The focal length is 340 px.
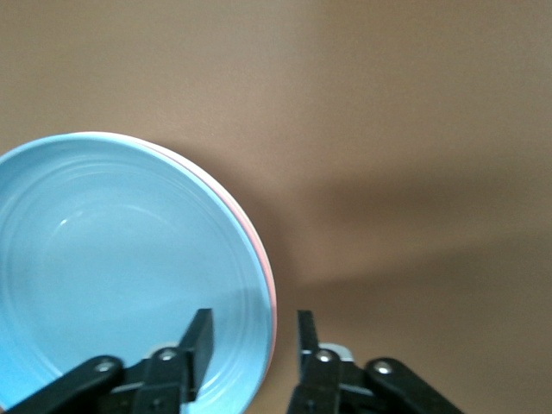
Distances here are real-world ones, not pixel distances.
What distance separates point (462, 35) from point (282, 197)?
135 mm

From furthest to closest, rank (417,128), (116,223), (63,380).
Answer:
(116,223) > (417,128) > (63,380)

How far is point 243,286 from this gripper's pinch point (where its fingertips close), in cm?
3.8

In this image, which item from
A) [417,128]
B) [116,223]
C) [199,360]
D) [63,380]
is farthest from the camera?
[116,223]

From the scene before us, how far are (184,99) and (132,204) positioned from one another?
0.073 m

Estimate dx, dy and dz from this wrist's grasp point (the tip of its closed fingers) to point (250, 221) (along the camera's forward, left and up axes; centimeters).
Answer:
(4.8, 0.7, 5.2)

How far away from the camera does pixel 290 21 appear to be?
0.192 meters

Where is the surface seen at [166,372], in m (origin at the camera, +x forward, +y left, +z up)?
(0.107, 0.036, -0.053)

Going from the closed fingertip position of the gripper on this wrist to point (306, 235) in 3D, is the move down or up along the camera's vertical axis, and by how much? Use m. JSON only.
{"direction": "up", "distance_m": 0.043}

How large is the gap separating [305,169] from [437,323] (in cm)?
12.7

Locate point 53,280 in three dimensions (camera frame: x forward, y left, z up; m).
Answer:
(0.225, 0.153, -0.049)

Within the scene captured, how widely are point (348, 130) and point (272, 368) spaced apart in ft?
0.541

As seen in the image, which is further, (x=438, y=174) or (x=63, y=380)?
(x=438, y=174)

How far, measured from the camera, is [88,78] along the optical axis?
212 millimetres

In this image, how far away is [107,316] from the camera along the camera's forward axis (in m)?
0.225

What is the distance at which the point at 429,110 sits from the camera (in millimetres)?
190

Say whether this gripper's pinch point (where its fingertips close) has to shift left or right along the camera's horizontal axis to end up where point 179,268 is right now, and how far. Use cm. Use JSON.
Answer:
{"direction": "left", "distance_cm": 5.2}

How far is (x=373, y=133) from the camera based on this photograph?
19.6cm

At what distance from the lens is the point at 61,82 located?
214mm

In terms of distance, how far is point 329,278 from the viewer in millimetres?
212

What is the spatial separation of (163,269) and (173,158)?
0.076 metres

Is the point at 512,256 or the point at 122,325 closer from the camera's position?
the point at 512,256

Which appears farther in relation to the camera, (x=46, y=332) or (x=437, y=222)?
(x=46, y=332)

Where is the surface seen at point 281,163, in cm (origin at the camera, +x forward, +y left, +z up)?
(20.5, -0.2, 2.8)

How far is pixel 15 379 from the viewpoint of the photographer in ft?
0.733

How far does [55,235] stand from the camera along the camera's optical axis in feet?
0.714

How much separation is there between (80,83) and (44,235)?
0.336 ft
